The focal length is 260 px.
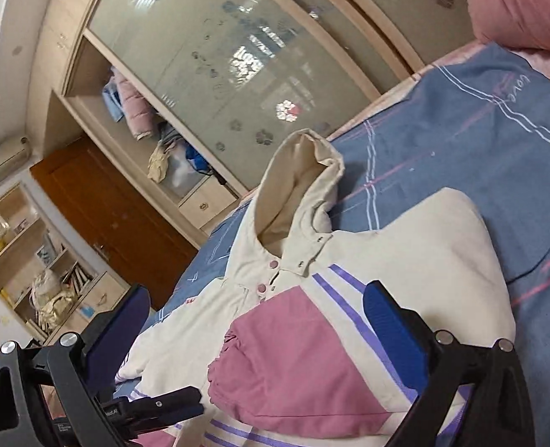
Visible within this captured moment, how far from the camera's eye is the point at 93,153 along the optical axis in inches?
81.30

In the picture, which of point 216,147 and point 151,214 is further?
point 151,214

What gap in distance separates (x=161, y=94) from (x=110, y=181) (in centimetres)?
150.2

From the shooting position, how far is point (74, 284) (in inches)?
62.63

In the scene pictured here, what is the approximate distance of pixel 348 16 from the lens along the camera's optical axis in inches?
27.14

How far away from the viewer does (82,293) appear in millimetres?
1384

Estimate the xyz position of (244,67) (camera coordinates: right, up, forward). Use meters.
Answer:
(-0.118, 0.636, 0.908)

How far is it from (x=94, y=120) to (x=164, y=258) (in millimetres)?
1376

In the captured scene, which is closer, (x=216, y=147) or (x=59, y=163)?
(x=216, y=147)

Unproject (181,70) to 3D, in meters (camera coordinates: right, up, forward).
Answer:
(-0.422, 0.699, 0.969)

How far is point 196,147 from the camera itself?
1.197 m

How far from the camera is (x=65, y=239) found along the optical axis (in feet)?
5.278

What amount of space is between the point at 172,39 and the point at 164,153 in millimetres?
674

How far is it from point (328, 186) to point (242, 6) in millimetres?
840

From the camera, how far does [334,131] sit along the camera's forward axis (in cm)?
98.3

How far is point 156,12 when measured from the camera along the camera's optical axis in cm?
79.0

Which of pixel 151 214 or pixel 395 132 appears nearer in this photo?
pixel 395 132
